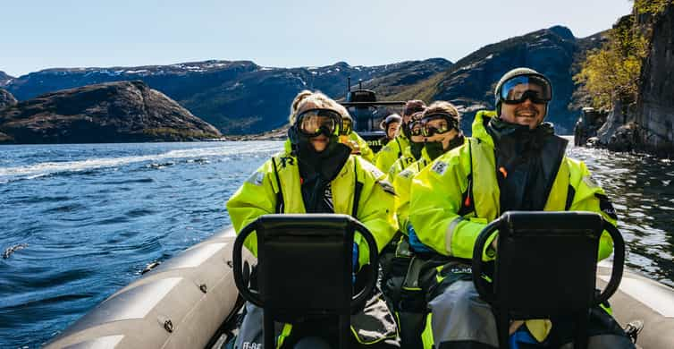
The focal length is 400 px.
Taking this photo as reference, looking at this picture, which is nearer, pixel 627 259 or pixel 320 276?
pixel 320 276

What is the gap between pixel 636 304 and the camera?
2967mm

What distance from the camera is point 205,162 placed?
34.2 meters

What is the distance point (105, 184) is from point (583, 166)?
2122cm

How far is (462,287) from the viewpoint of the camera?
6.46 ft

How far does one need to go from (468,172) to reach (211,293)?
8.29 ft

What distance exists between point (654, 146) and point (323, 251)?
3032cm

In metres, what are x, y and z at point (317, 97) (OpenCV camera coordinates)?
(-0.13, -0.53, 2.77)

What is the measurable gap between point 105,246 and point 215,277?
5.97m

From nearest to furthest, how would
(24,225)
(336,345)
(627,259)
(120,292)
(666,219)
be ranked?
(336,345), (120,292), (627,259), (666,219), (24,225)

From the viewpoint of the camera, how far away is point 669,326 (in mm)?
2590

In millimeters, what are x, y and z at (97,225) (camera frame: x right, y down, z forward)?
(-6431, 1358, 10742)

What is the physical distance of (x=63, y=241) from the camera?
9.09 metres

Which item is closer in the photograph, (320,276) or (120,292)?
(320,276)

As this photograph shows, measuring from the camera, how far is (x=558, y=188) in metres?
2.38

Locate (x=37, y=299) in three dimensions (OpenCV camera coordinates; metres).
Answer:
(-4.17, 1.73, 5.55)

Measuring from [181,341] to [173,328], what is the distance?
0.34ft

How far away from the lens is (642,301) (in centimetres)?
299

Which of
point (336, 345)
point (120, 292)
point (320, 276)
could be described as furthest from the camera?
point (120, 292)

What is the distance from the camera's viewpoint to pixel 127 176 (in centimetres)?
2306

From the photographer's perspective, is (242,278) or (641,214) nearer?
(242,278)

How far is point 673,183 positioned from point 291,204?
16563mm

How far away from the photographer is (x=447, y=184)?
2447 mm
